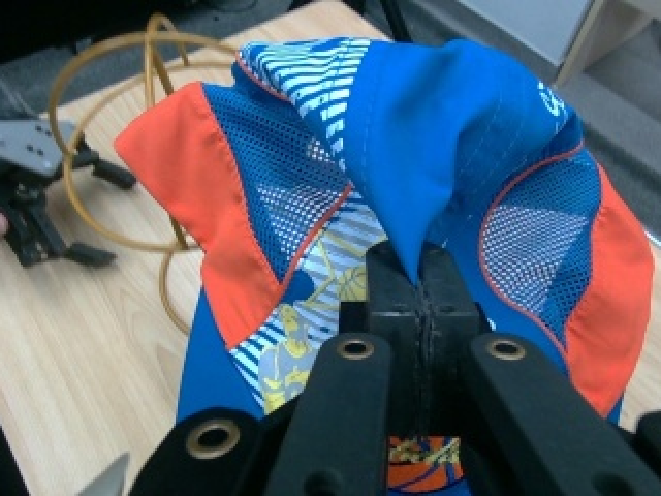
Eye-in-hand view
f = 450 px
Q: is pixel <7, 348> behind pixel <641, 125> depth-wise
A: No
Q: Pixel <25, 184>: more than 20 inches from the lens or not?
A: No
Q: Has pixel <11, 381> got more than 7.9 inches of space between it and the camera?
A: Yes
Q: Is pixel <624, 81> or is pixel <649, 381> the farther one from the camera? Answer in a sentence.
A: Given pixel <624, 81> and pixel <649, 381>, the farther one from the lens is pixel <624, 81>.
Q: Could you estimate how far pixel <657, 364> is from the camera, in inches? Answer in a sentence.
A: Pixel <657, 364> lies at roughly 15.8 inches from the camera.
